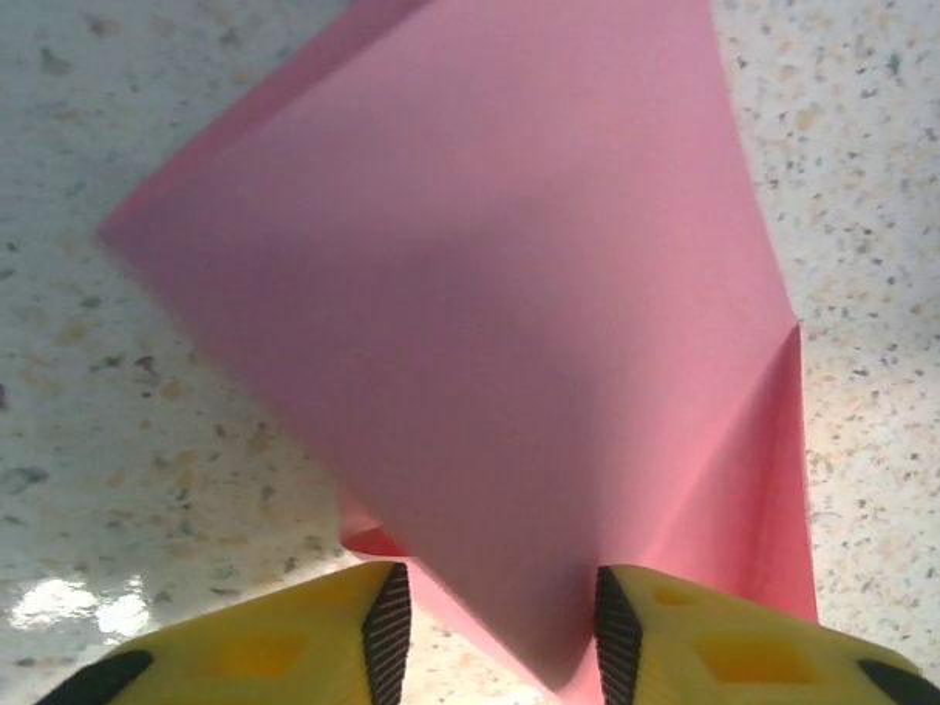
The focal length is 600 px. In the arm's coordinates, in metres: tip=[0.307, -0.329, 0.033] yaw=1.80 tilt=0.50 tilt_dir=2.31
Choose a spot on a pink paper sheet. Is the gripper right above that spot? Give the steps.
Pink paper sheet: pixel (469, 240)
Going straight down, the gripper lands at: (482, 566)
Gap right in the picture ≈ 0.001 m
Gap up in the picture ≈ 0.053 m
Picture right, in the arm's axes = (cos(yaw), sin(yaw)) = (cos(1.80), sin(1.80)) = (-0.227, 0.974)
Picture up, in the arm's axes = (-sin(yaw), cos(yaw)) = (-0.974, -0.227)
Move = gap right × picture right + gap up × picture up = 0.001 × (-0.227, 0.974) + 0.053 × (-0.974, -0.227) = (-0.052, -0.011) m
New position = tip + move = (0.307, -0.329) + (-0.052, -0.011) = (0.255, -0.340) m
Distance to move = √((-0.052)² + (-0.011)²) = 0.053 m
Lined up (within 0.02 m)? 0.053 ≥ 0.02, so no
